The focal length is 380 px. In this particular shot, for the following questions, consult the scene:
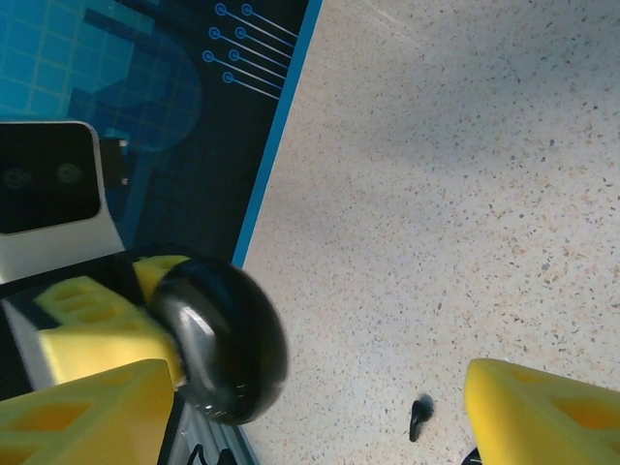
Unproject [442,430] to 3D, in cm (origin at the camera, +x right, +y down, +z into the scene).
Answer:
(9.7, 14.4, 27.9)

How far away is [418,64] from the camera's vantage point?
1.239 feet

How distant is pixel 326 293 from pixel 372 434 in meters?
0.153

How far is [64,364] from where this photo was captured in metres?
0.104

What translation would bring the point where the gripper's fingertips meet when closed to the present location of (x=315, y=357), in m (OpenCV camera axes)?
(0.003, 0.102, 0.333)

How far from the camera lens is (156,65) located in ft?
1.880

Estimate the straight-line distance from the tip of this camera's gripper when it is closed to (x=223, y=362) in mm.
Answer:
24

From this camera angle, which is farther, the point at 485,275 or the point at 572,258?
the point at 485,275

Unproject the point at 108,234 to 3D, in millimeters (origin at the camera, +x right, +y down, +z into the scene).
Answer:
(-97, -1, 180)

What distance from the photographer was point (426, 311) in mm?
313

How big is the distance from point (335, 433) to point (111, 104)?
540 millimetres

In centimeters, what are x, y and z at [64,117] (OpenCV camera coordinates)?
(-35.3, -17.0, 53.6)

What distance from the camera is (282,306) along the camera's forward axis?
1.668 feet

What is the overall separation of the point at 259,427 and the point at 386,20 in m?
0.531

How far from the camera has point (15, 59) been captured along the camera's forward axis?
1.626 feet

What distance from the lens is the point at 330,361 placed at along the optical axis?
40.2 centimetres

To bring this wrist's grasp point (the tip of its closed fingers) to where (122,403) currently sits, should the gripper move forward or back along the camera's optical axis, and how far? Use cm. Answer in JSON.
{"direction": "back", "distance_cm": 2.2}

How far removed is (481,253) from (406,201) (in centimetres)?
9.5

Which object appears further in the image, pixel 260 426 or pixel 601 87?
pixel 260 426

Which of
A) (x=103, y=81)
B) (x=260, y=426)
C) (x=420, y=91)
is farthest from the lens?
(x=103, y=81)

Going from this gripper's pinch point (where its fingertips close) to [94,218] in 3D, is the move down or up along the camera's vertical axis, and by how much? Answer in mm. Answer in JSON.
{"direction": "up", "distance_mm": 43}

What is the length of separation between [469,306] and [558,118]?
14.3 centimetres

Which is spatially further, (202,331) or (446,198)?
(446,198)

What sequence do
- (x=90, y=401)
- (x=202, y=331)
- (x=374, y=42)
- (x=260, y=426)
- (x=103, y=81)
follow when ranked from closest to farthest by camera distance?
(x=90, y=401), (x=202, y=331), (x=374, y=42), (x=260, y=426), (x=103, y=81)

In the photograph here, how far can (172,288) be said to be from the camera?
0.335 ft

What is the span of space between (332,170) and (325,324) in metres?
0.186

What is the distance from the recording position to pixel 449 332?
0.956 feet
